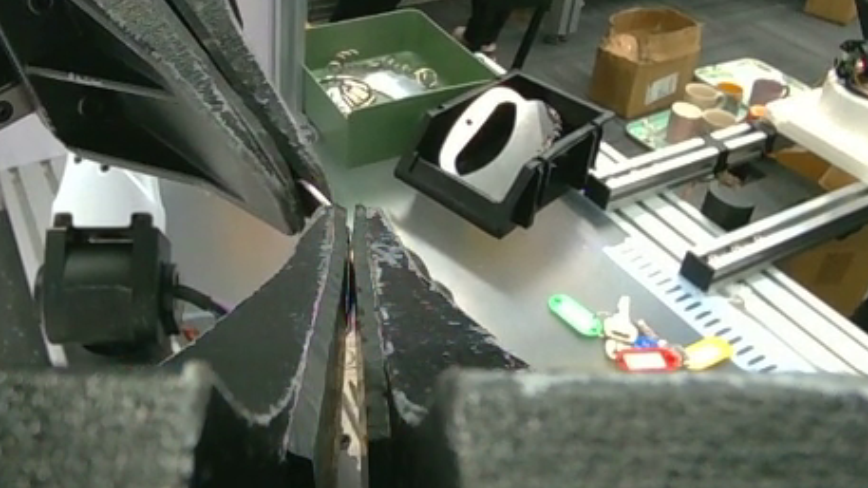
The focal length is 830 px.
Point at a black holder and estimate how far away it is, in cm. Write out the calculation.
Position in the image: (557, 171)
Opposite edges: (440, 107), (577, 189)
Apparent size = √((577 - 440)² + (189 - 107)²) = 160 px
True size ≈ 15.4 cm
Distance = focal length · true size / apparent size = 830 · 15.4 / 160 = 79.9 cm
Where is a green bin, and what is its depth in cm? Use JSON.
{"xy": [367, 135], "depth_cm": 81.8}
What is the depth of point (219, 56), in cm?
17.4
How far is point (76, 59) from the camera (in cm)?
19.7
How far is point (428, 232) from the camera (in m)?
0.753
